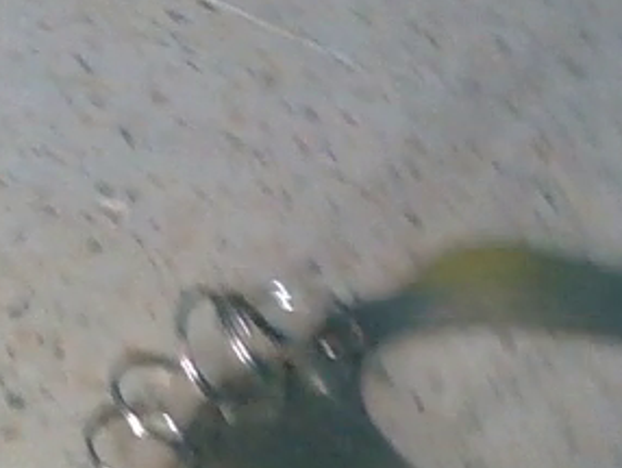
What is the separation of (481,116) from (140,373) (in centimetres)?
10.3

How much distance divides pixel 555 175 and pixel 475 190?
2.0 centimetres

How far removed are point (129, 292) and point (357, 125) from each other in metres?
0.07

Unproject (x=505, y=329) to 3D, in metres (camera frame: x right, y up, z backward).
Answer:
(0.042, -0.021, -0.185)

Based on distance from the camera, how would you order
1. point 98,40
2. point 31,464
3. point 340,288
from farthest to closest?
point 98,40, point 340,288, point 31,464

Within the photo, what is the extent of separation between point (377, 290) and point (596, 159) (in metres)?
0.07

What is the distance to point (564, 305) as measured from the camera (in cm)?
18.9

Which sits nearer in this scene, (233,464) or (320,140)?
(233,464)

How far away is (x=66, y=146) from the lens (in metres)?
0.20

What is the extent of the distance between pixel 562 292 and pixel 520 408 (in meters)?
0.03

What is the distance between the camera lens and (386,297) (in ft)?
0.61

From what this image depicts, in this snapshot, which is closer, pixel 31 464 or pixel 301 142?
pixel 31 464

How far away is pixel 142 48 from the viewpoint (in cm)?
21.5

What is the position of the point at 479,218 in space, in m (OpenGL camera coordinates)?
(0.038, 0.003, -0.198)

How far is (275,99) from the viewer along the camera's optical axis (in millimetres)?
211

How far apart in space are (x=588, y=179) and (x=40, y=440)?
0.449 feet

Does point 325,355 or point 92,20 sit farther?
point 92,20

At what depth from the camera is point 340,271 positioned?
0.19m

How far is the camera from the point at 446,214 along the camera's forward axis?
0.20 metres

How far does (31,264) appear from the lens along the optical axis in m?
0.18

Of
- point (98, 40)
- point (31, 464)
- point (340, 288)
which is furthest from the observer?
point (98, 40)

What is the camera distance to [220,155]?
0.660ft

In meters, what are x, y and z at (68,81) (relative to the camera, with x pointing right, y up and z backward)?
(-0.059, 0.037, -0.209)
